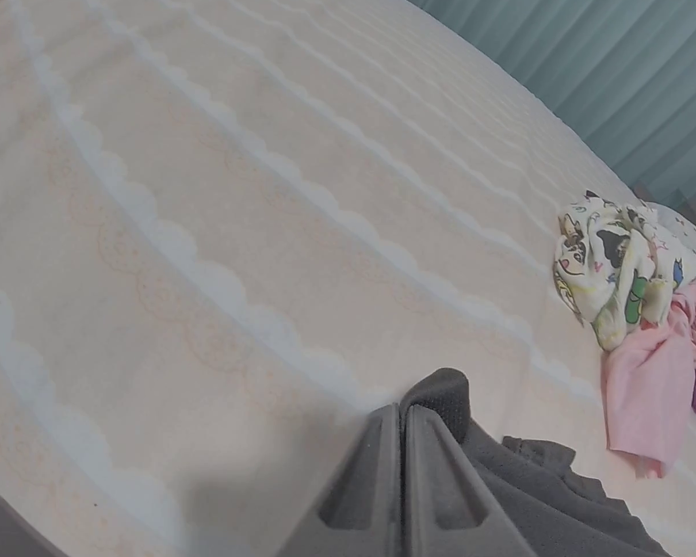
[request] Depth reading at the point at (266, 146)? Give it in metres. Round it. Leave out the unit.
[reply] 0.17
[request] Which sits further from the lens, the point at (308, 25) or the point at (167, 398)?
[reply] point at (308, 25)
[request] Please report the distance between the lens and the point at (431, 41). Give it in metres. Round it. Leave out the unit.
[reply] 0.53
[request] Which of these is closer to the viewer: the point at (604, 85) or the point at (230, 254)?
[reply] point at (230, 254)
